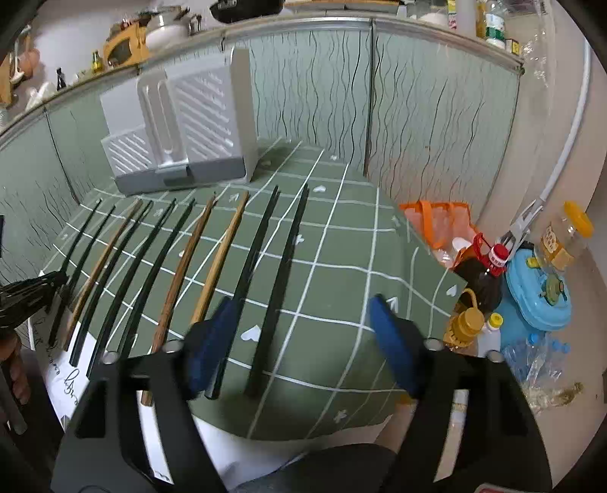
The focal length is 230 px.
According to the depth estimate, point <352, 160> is 67.1cm from the camera.
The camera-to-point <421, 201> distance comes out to 53.1cm.
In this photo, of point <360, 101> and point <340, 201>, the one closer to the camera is point <340, 201>.
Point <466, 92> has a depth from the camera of 40.2cm.
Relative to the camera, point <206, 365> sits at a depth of 7.1cm.
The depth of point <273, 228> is 23.4cm.
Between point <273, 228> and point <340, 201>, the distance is 8.6cm.
